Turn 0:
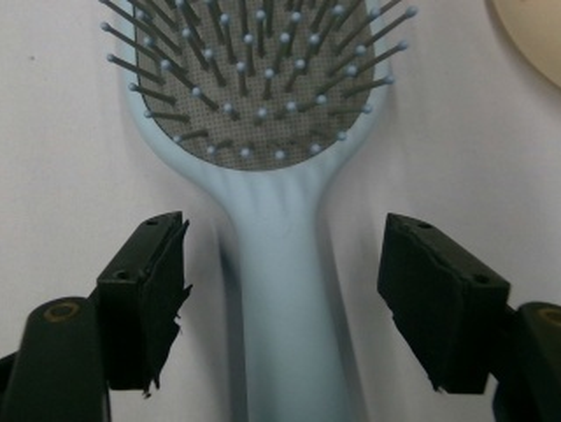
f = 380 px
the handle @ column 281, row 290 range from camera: 3.3 in.
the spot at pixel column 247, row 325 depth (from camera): 3.4 in.
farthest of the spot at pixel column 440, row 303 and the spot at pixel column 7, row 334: The spot at pixel column 7, row 334.
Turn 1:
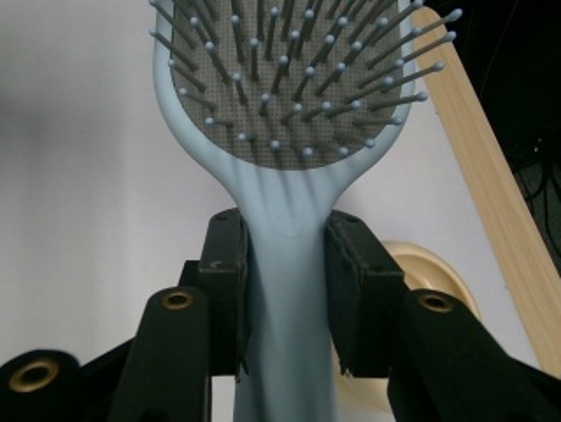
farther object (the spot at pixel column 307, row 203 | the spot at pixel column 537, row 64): The spot at pixel column 537, row 64.
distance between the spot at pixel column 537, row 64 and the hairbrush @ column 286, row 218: 56.5 in.
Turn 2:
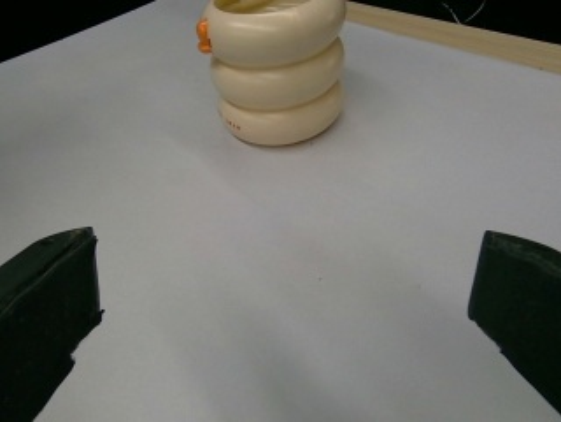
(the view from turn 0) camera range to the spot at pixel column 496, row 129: 4.8 in.
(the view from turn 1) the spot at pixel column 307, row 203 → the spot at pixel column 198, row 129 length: 1.1 in.
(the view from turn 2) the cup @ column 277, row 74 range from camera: 10.1 in.
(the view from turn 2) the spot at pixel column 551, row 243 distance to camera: 8.7 in.
